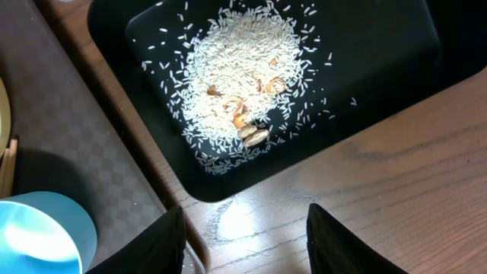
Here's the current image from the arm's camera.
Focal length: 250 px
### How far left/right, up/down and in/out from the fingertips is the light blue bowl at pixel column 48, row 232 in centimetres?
20.4 centimetres left / 12.9 centimetres down / 11.9 centimetres forward

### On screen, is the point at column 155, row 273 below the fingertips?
yes

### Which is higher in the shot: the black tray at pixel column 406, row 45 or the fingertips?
the black tray at pixel column 406, row 45

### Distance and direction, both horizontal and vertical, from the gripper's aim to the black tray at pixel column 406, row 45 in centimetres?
14.9 centimetres right / 5.4 centimetres up

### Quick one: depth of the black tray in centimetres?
approximately 22.1 centimetres

